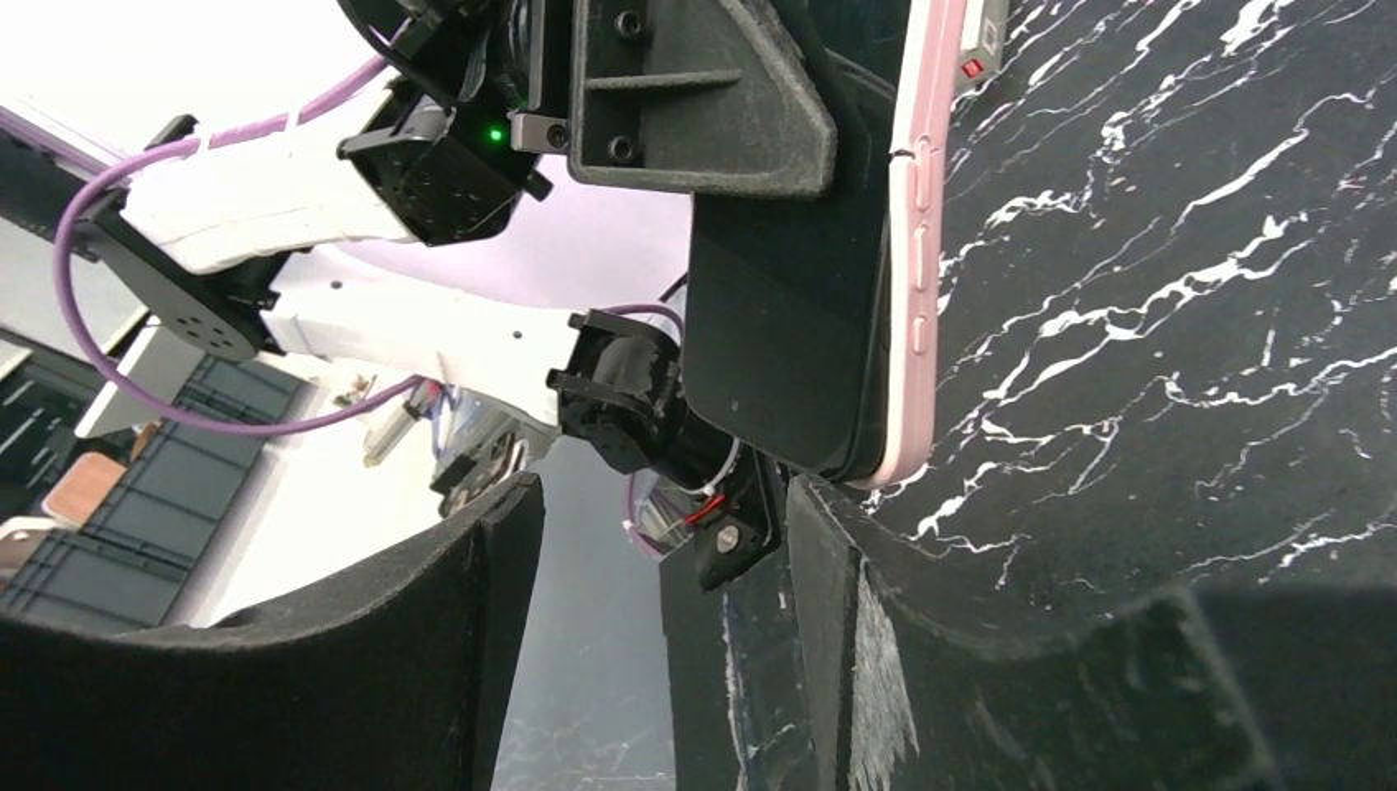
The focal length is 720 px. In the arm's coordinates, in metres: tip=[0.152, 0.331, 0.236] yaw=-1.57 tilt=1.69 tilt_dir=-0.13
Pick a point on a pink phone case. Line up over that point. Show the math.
Pink phone case: pixel (918, 312)
Going straight down, the gripper lands at: (1141, 780)
Error right in the image ≈ 0.060 m (measured in the arm's xy plane; from this camera angle, the point appears left of the landing spot)
Error up in the image ≈ 0.007 m
Image right, in the arm's axes = (cos(yaw), sin(yaw)) = (cos(-1.57), sin(-1.57)) = (0.001, -1.000)
Image up, in the arm's axes = (-sin(yaw), cos(yaw)) = (1.000, 0.001)
Move = error right × image right + error up × image up = 0.060 × (0.001, -1.000) + 0.007 × (1.000, 0.001) = (0.007, -0.060) m
New position = tip + move = (0.152, 0.331) + (0.007, -0.060) = (0.159, 0.271) m
Distance to move = √(0.007² + (-0.060)²) = 0.060 m
Lined up before moving (within 0.02 m)? 0.060 ≥ 0.02, so no
